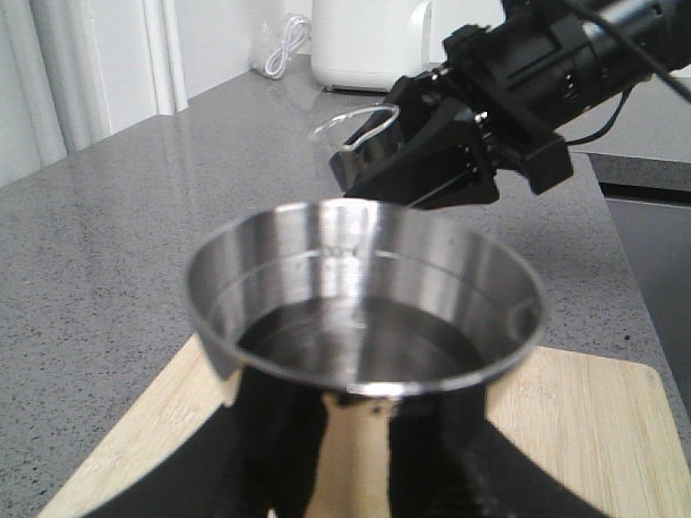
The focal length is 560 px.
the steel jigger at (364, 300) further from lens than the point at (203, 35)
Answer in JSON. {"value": false}
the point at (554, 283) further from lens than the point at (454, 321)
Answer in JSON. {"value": true}
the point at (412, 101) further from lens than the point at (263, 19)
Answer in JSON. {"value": false}
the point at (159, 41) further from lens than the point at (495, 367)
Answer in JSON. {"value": true}
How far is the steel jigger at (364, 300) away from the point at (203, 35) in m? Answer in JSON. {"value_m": 0.972}
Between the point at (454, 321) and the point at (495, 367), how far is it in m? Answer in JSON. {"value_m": 0.043}
